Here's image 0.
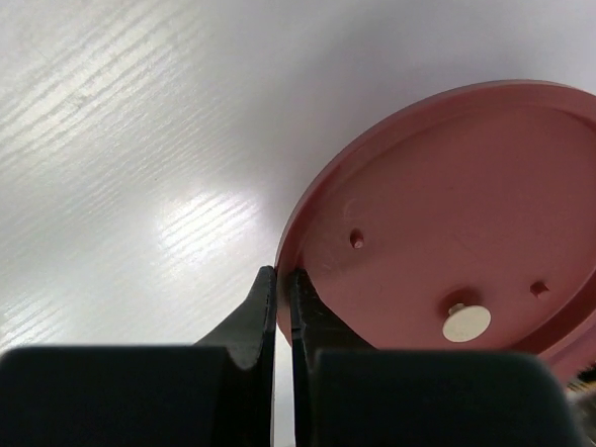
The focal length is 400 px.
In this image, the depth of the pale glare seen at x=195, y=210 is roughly 19.5cm.
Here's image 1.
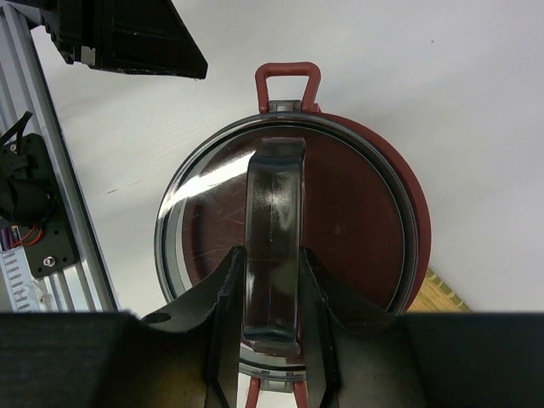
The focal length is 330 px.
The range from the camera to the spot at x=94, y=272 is 45.5cm.
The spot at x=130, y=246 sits 45.3cm from the camera.
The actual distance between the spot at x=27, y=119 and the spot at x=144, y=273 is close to 26.2cm.
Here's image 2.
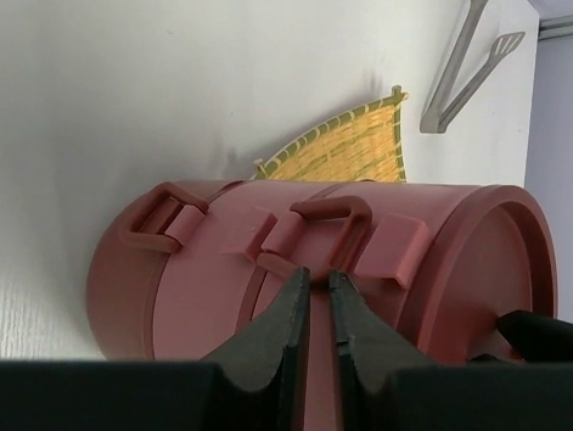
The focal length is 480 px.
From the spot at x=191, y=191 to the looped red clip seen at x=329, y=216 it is 11.9cm.
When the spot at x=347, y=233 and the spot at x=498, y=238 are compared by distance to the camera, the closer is the spot at x=347, y=233.
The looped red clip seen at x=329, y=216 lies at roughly 17.4cm from the camera.
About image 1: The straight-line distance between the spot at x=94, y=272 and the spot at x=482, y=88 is 56.2cm.
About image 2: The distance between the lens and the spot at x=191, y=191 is 27.0cm.
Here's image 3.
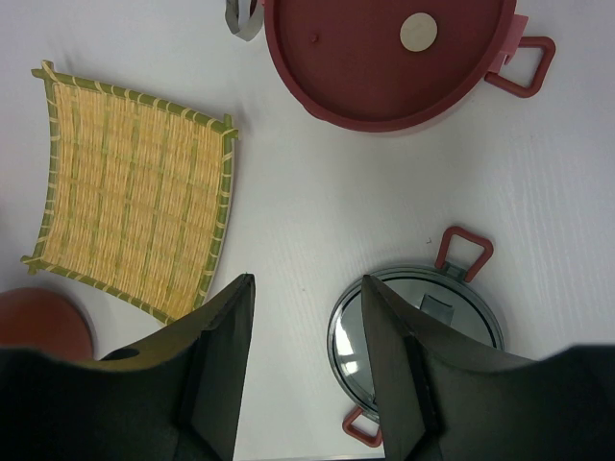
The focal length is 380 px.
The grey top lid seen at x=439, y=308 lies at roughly 29.1cm from the camera.
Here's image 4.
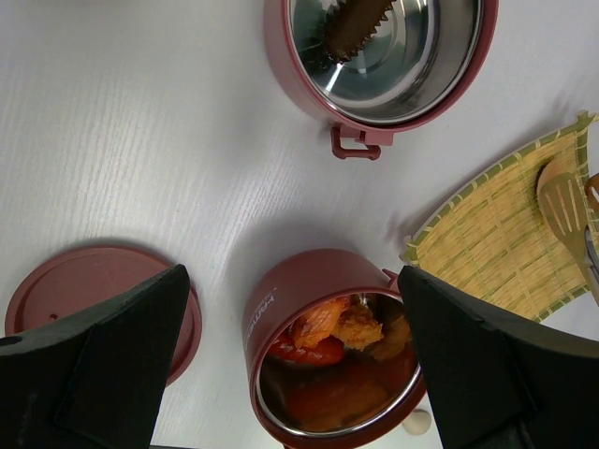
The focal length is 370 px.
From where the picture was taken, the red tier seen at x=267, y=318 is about 25.7cm away.
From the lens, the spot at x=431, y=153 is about 33.0cm away.
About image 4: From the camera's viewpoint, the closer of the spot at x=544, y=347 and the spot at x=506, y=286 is the spot at x=544, y=347.
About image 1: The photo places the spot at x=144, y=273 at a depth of 44.8cm.
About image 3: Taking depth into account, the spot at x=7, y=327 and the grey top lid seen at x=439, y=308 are 39.2cm apart.
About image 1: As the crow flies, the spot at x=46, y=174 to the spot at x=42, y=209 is 5.5cm.
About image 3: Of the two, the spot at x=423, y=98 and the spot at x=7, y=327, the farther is the spot at x=7, y=327.
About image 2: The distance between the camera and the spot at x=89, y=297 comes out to 29.6cm.
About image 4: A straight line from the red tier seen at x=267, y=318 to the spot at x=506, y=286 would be 28.8cm long.
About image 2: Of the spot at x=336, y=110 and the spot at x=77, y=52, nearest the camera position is the spot at x=77, y=52.
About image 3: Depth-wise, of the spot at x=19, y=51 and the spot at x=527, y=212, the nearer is the spot at x=527, y=212.
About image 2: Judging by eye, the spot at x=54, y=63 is 28.0cm from the camera.
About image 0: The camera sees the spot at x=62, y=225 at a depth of 18.6cm.
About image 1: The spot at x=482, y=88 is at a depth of 41.2cm.
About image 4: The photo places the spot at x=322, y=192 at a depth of 31.5cm.
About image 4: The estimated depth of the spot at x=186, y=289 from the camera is 14.5cm.
